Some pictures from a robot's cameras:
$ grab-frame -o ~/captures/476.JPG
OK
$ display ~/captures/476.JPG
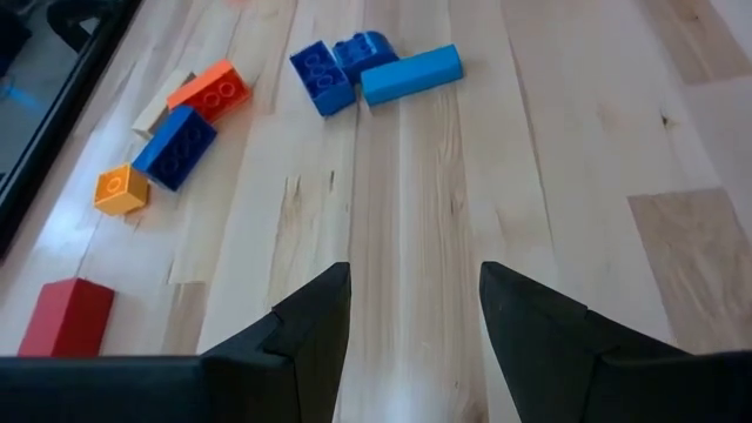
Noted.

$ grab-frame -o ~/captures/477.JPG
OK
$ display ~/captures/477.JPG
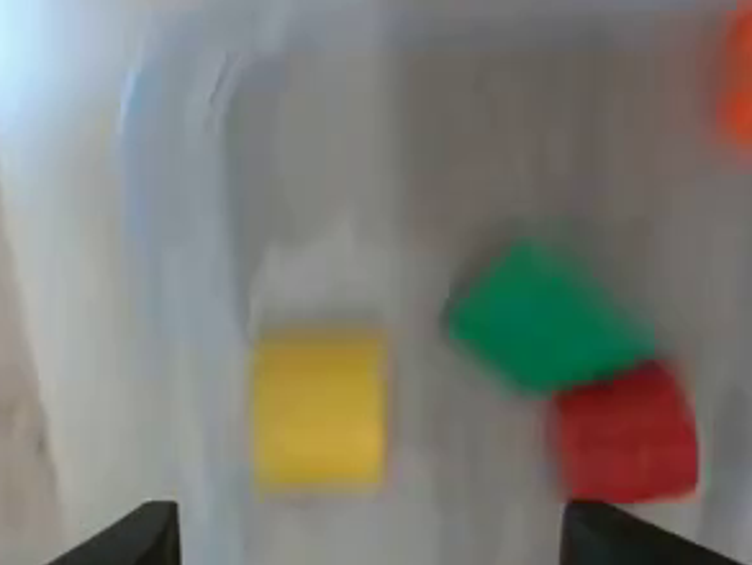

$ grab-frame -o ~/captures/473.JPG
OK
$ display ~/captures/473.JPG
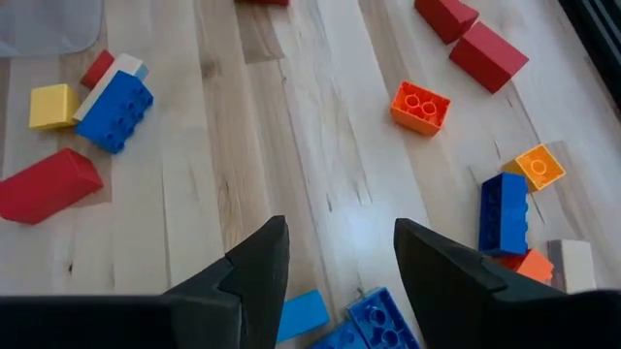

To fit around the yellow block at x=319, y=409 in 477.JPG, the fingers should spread 0.03m.
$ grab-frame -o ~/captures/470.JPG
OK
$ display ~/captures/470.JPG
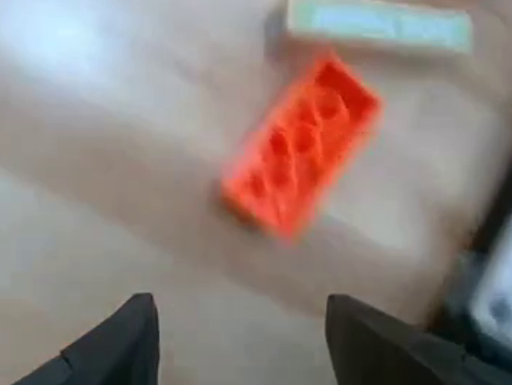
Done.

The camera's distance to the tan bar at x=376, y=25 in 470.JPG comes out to 0.19m.
